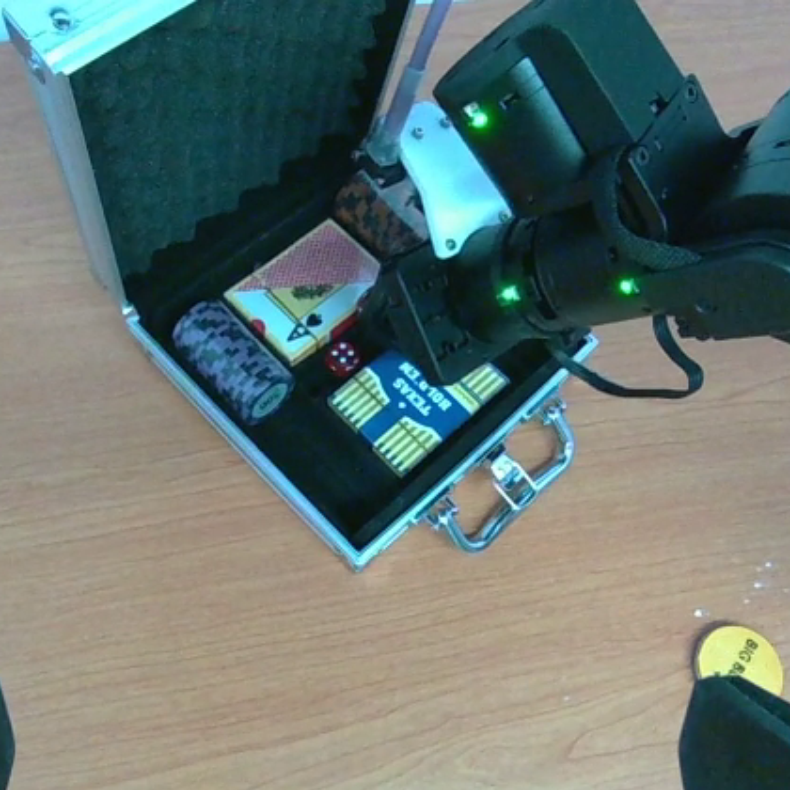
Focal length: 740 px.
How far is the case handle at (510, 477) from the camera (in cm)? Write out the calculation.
Actual size: about 3.9 cm
Opposite edges: (487, 454), (533, 501)
Apparent size = sqrt((533 - 487)^2 + (501 - 454)^2) = 66 px
Depth = focal length * actual size / apparent size = 740 * 3.9 / 66 = 43.7 cm
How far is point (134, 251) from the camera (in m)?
0.417
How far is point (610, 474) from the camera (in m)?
0.453
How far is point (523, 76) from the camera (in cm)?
24.3
